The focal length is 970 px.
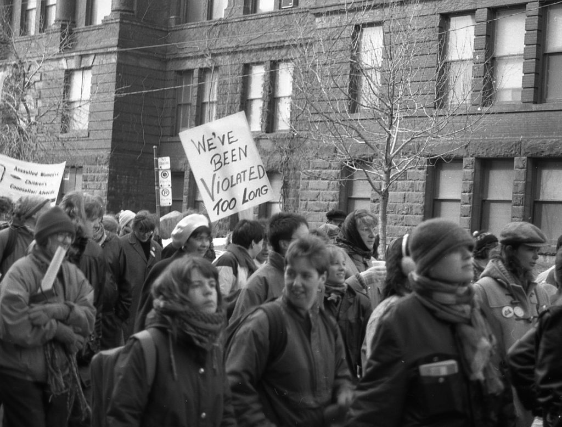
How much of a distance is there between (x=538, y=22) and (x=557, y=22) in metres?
0.42

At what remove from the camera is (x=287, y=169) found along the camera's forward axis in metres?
26.4

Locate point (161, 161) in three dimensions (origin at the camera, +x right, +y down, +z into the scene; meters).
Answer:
(-3.10, -1.34, 25.00)

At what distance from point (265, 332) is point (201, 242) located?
108 inches

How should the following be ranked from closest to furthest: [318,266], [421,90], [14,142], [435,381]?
[435,381] < [318,266] < [421,90] < [14,142]

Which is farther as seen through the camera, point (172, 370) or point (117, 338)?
point (117, 338)

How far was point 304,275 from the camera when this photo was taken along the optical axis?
471 cm

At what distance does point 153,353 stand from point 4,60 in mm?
32079

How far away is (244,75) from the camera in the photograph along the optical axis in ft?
93.6

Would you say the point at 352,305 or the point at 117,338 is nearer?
the point at 352,305

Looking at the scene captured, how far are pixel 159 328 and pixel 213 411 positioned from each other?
1.45 ft

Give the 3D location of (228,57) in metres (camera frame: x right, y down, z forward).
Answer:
(-1.59, -4.68, 29.03)

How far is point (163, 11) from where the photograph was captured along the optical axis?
3169 cm

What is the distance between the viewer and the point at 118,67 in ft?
101

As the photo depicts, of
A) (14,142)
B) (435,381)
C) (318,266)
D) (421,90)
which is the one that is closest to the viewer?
(435,381)

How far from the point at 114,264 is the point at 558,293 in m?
5.41

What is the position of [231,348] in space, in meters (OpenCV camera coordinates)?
(-0.23, 0.64, 4.55)

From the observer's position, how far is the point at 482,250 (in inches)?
329

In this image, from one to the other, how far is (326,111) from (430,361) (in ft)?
66.5

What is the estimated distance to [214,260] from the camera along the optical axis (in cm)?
862

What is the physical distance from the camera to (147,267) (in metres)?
9.35

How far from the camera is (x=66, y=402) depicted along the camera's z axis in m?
5.79

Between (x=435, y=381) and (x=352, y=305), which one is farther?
(x=352, y=305)
